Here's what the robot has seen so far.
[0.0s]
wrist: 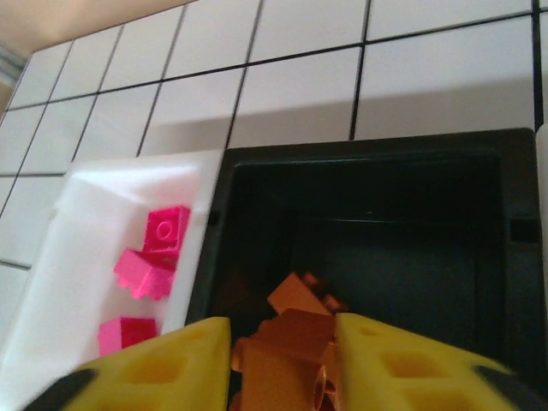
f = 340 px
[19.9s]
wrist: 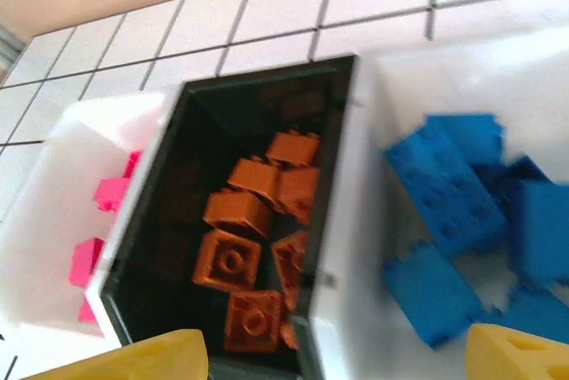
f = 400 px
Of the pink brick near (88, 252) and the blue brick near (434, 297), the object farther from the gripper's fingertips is the pink brick.
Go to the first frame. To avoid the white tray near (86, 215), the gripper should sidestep right.
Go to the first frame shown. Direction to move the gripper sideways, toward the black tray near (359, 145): right.
